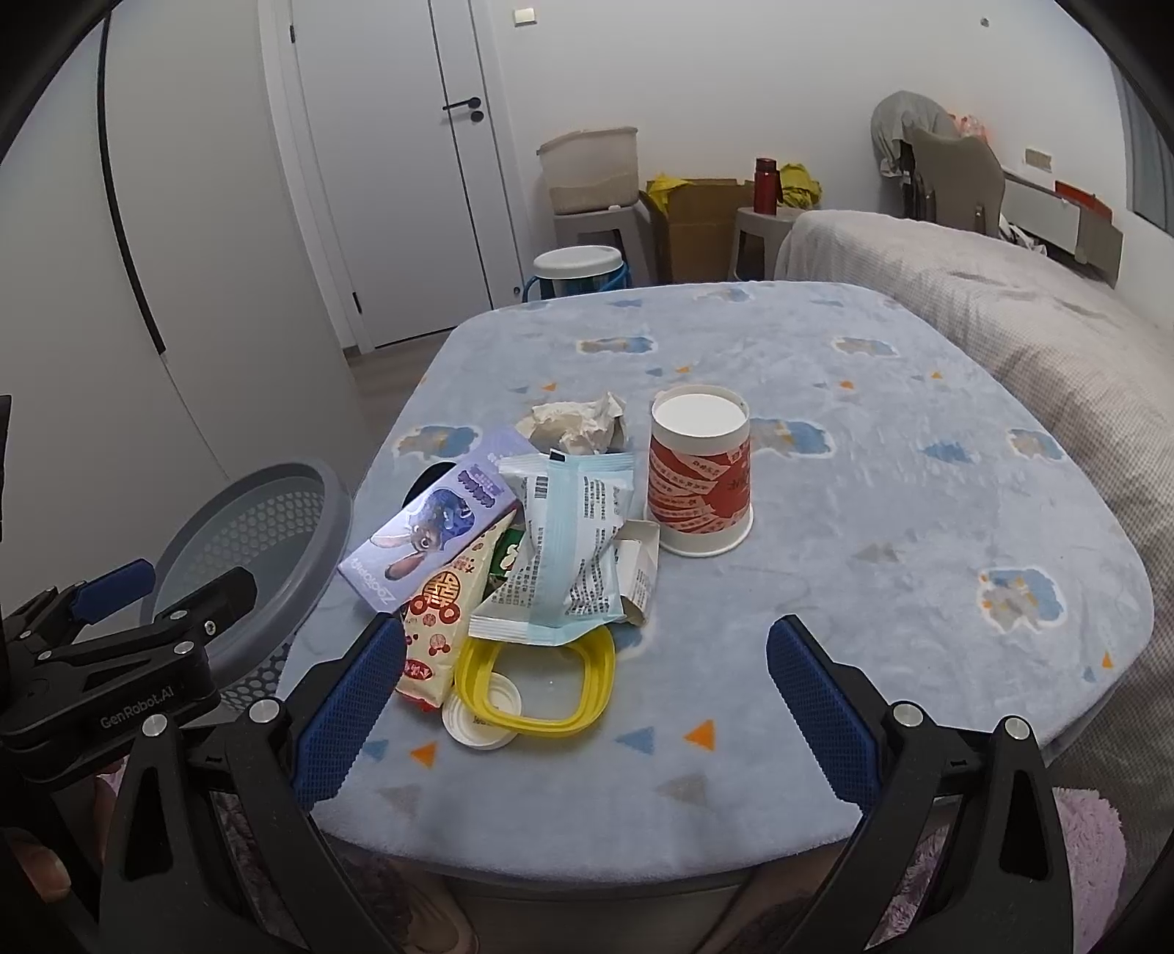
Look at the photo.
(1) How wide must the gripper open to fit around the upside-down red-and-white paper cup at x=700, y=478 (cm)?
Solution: 6 cm
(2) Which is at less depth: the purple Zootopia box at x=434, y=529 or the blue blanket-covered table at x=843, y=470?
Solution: The purple Zootopia box
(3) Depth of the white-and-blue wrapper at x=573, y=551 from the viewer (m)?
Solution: 0.21 m
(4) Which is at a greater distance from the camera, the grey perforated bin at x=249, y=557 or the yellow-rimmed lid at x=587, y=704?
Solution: The grey perforated bin
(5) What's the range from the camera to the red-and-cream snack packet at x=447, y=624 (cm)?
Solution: 21 cm
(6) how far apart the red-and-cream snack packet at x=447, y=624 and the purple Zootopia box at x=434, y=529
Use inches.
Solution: 3 in
